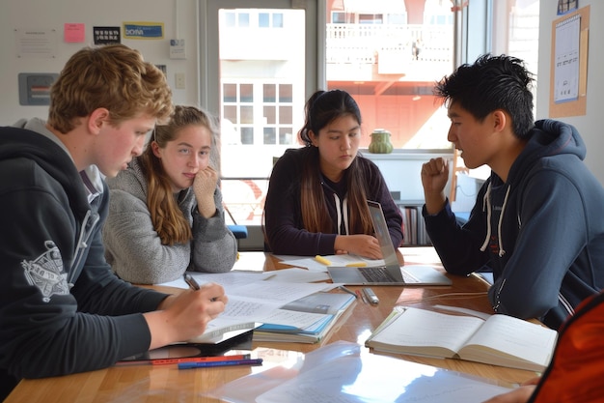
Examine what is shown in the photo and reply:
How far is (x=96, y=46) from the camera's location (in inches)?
42.9

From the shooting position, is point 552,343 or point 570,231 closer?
point 552,343

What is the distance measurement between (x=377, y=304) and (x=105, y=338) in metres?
0.61

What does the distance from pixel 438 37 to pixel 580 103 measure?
1890 mm

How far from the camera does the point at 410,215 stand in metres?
4.17

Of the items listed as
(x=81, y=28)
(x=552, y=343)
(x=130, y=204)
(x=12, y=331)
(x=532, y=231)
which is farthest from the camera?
(x=81, y=28)

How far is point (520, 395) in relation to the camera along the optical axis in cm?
68

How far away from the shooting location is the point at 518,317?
4.07 feet

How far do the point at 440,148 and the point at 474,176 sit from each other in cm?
47

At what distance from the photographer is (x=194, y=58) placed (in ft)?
14.0

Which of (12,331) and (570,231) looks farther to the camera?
(570,231)

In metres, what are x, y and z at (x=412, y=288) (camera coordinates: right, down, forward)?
(0.27, 0.21, 1.50)

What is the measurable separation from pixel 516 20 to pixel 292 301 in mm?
3424

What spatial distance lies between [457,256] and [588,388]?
133cm

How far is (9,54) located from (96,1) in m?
0.69

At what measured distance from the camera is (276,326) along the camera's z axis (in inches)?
42.9

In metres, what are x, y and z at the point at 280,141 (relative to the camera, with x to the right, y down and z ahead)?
(-0.16, -0.45, 4.61)

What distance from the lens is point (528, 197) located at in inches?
53.9

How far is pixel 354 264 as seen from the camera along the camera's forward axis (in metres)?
1.79

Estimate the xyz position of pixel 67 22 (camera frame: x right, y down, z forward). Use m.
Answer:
(-1.61, -1.22, 4.17)

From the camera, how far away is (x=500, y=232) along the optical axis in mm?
1550

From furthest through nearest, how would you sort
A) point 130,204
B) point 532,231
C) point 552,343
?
point 130,204 > point 532,231 > point 552,343

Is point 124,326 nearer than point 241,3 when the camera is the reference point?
Yes
